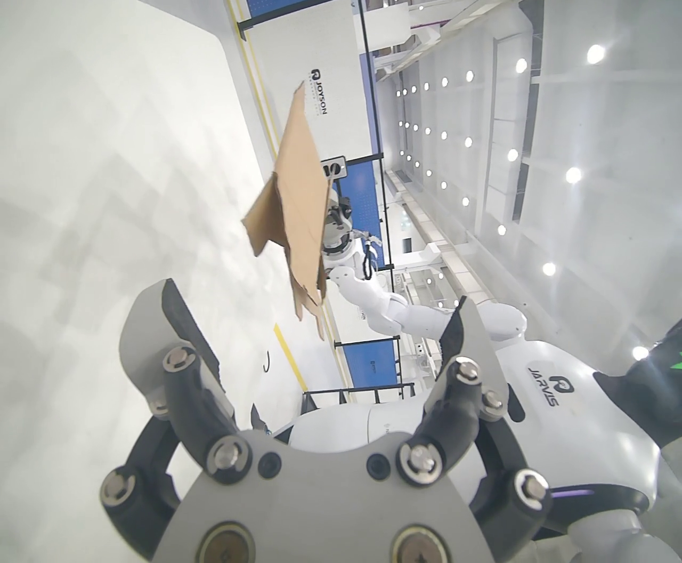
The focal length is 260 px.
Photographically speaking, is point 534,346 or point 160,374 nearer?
point 160,374

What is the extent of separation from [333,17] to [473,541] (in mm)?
3245

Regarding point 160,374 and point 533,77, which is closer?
point 160,374

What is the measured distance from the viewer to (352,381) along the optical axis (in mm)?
5027

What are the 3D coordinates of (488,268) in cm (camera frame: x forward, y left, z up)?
(515.7, -335.2, 36.9)

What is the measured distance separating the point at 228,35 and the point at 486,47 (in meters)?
4.85

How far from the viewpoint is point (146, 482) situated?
6.3cm

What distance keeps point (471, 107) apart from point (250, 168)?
20.528 feet

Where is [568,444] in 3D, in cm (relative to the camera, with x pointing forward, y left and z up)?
(32.5, -33.8, -22.1)

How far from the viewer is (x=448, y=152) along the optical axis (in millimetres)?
5845

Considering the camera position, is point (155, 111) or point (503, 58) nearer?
point (155, 111)

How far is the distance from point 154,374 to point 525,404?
0.50m

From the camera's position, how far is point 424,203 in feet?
21.44

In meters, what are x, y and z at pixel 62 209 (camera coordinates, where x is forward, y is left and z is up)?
(0.191, 0.212, 0.062)

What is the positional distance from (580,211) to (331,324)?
404.6 cm

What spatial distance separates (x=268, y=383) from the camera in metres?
1.85

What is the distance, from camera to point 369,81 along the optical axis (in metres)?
2.47

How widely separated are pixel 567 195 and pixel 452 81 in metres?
3.62

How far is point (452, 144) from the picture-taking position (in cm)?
564.4

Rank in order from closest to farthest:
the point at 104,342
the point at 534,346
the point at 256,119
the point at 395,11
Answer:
the point at 104,342 → the point at 534,346 → the point at 256,119 → the point at 395,11

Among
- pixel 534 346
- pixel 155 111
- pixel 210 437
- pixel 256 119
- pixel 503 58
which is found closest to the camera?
pixel 210 437

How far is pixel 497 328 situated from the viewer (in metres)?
0.58

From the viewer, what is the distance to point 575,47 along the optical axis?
292.1 centimetres
